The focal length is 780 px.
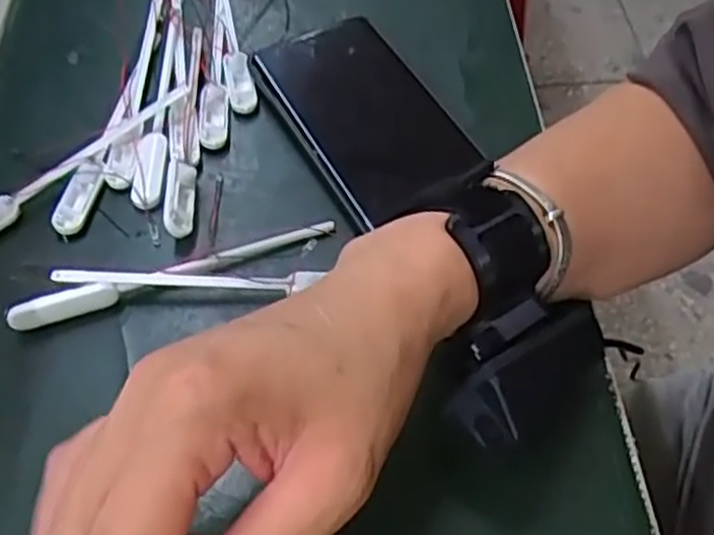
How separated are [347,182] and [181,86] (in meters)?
0.113

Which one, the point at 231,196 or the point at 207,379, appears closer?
the point at 207,379

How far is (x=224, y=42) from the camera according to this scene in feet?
1.430

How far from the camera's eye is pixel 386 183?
1.213 ft

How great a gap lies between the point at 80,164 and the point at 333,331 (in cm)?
21.2

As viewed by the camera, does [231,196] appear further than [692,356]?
No

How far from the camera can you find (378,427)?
0.218 m

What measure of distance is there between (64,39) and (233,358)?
320 millimetres

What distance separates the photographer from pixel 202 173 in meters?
0.392

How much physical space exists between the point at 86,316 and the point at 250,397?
0.569 feet

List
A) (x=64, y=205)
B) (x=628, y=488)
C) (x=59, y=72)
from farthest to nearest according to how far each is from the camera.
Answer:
(x=59, y=72)
(x=64, y=205)
(x=628, y=488)

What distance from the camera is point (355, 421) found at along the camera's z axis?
213mm

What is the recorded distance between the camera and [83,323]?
34.9 cm

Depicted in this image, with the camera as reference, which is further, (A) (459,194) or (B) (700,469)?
(B) (700,469)

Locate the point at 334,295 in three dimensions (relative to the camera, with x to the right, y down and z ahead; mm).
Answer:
(-7, 9, 240)

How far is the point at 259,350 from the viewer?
0.211 metres

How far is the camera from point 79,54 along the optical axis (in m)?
0.444

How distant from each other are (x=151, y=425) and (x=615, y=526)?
0.185 m

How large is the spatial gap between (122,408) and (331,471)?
0.059 m

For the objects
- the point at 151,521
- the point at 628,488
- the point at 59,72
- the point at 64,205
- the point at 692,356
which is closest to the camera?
the point at 151,521

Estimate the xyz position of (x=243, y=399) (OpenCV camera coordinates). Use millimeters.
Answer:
(-29, 34, 202)

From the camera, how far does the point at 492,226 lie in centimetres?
26.6

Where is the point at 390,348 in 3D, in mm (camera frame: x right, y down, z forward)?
(10, 24, 231)
